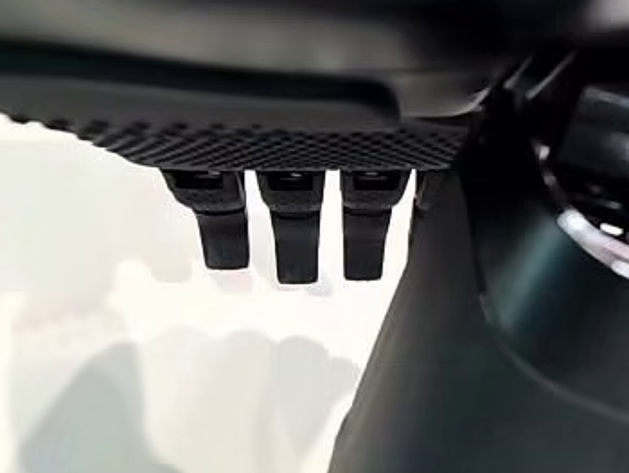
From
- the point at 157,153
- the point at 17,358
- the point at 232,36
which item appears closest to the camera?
the point at 232,36

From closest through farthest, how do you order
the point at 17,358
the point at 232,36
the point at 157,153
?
the point at 232,36 < the point at 157,153 < the point at 17,358

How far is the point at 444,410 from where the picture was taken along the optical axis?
6.5 centimetres

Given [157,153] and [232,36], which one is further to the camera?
[157,153]

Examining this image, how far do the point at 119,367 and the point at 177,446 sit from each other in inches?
1.55

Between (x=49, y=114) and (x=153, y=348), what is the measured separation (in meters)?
0.174

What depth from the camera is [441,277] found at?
6.5 centimetres

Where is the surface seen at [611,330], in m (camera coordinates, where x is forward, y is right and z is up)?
(0.052, 0.029, -0.009)

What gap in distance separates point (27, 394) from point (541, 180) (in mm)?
214

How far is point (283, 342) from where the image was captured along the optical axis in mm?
252

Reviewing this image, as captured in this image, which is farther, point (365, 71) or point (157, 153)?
point (157, 153)

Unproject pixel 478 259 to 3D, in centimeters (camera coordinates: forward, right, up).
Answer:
(6.0, 1.8, -0.3)

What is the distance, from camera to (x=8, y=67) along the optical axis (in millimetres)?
59

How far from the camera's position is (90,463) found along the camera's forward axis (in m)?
0.214

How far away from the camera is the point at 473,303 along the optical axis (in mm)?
60

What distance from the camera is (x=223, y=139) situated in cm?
8.1

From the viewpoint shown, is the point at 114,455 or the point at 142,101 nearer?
the point at 142,101

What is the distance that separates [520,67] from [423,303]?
1.18 inches

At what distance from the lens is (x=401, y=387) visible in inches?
2.80

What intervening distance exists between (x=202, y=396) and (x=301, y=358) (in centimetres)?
4.7

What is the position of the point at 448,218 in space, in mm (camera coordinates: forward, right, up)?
(66, 17, 2)

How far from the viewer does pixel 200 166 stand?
0.099 metres

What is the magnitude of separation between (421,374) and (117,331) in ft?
0.608
